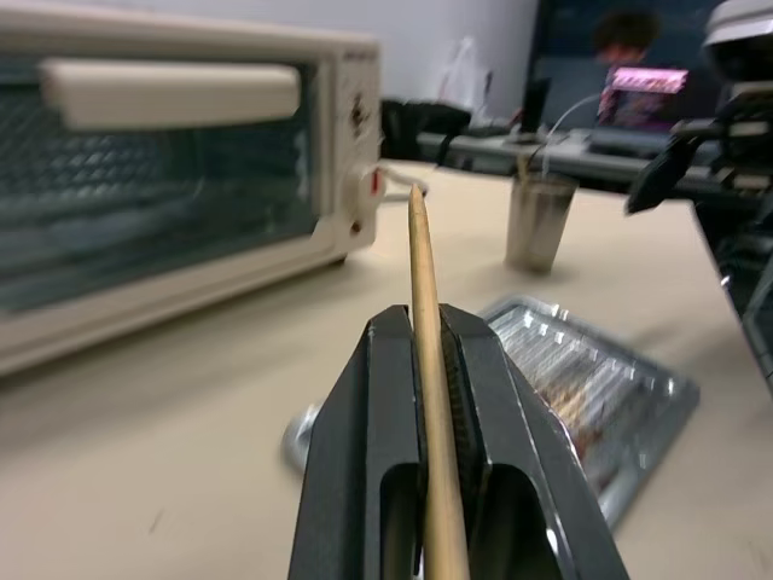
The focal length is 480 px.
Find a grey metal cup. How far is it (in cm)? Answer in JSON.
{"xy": [540, 204], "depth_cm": 44.4}
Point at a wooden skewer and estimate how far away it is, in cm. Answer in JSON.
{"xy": [447, 562], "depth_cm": 6.0}
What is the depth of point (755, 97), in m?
0.294
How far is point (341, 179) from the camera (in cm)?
40.6
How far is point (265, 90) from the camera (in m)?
0.297
